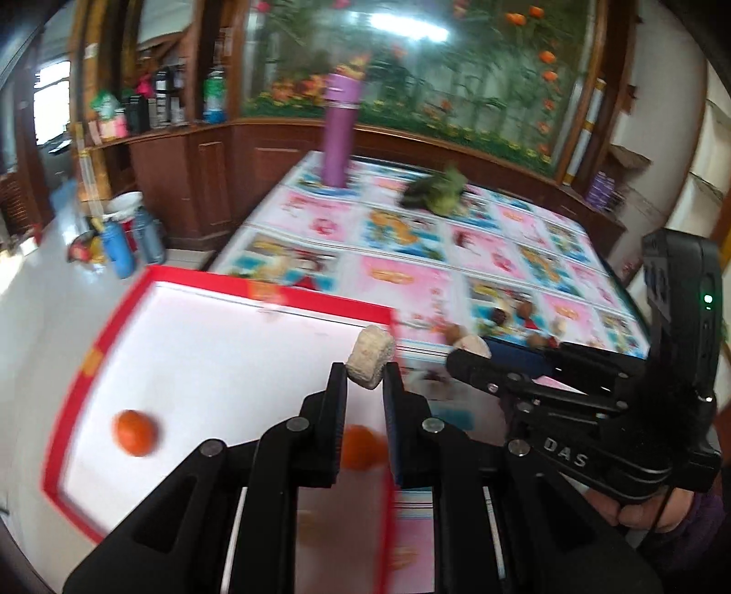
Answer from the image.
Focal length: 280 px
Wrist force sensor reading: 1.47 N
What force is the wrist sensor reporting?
The wrist sensor is reporting 1.47 N.

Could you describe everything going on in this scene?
A black gripper holds a small pale object above a white tray with a red rim, where round orange items are lying. Beyond it is a table with a colourful patterned cover, holding a tall purple object, something leafy and green, and a few small brown round items. In the background are a wooden counter with bottles on it, a large picture of plants and flowers, and a tiled floor.

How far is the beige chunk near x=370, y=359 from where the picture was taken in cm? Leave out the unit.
11.1

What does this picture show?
It shows a gripper at work in a room with a brightly covered table and a red-edged white tray.

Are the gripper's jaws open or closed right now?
Closed on a small object

